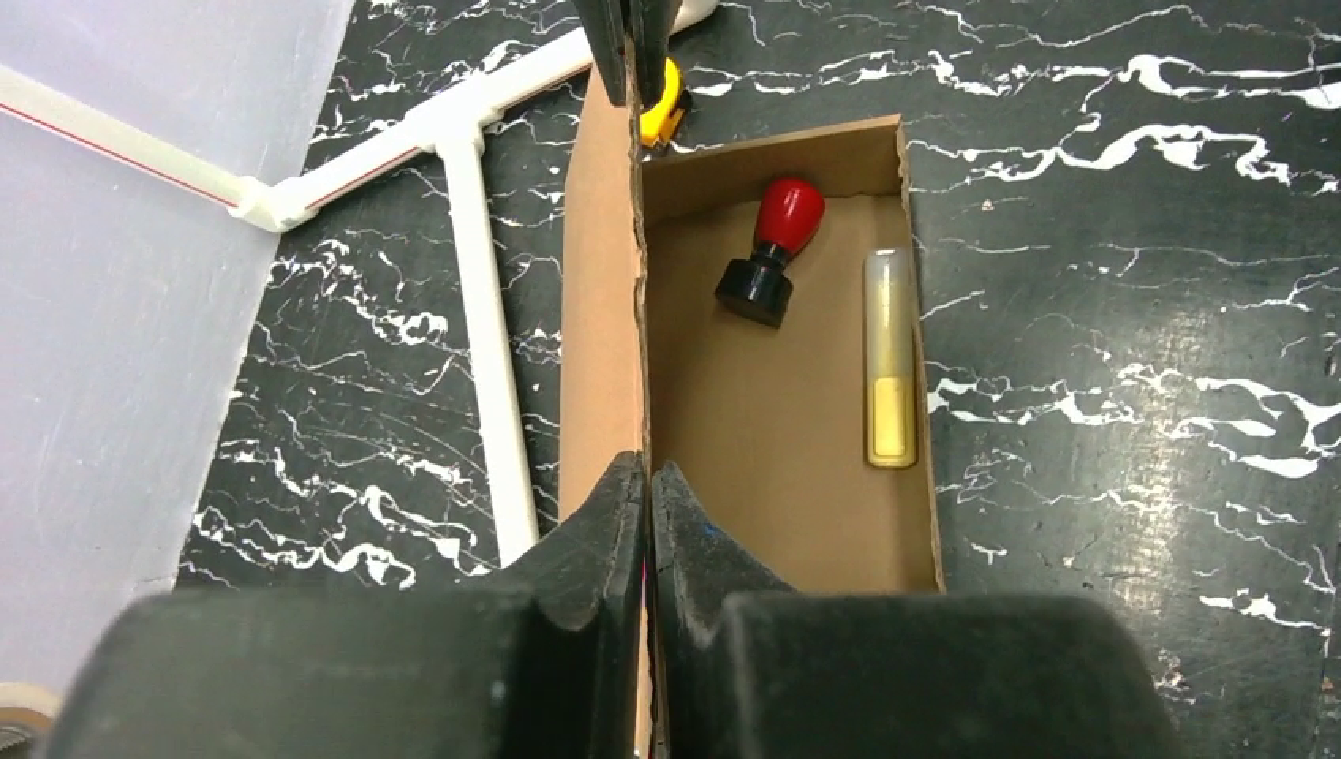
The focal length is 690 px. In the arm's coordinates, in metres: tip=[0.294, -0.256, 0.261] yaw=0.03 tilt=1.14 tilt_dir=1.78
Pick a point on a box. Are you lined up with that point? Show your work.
Box: pixel (723, 394)
Spot straight below the gripper: (815, 513)
Error right in the picture ≈ -0.050 m
Error up in the picture ≈ 0.070 m
Picture right, in the arm's axes = (cos(yaw), sin(yaw)) = (cos(0.03), sin(0.03)) = (1.000, 0.030)
Picture up, in the arm's axes = (-sin(yaw), cos(yaw)) = (-0.030, 1.000)
Move = error right × picture right + error up × picture up = -0.050 × (1.000, 0.030) + 0.070 × (-0.030, 1.000) = (-0.052, 0.069) m
New position = tip + move = (0.294, -0.256) + (-0.052, 0.069) = (0.242, -0.187) m
Length of the move = √((-0.052)² + 0.069²) = 0.086 m
Lined up (within 0.02 m)? 0.086 ≥ 0.02, so no
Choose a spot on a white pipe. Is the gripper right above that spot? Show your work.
White pipe: pixel (462, 143)
Spot straight below the gripper: (815, 513)
Error right in the picture ≈ -0.230 m
Error up in the picture ≈ 0.263 m
Picture right, in the arm's axes = (cos(yaw), sin(yaw)) = (cos(0.03), sin(0.03)) = (1.000, 0.030)
Picture up, in the arm's axes = (-sin(yaw), cos(yaw)) = (-0.030, 1.000)
Move = error right × picture right + error up × picture up = -0.230 × (1.000, 0.030) + 0.263 × (-0.030, 1.000) = (-0.238, 0.256) m
New position = tip + move = (0.294, -0.256) + (-0.238, 0.256) = (0.056, 0.000) m
Length of the move = √((-0.238)² + 0.256²) = 0.350 m
Lined up (within 0.02 m)? 0.350 ≥ 0.02, so no
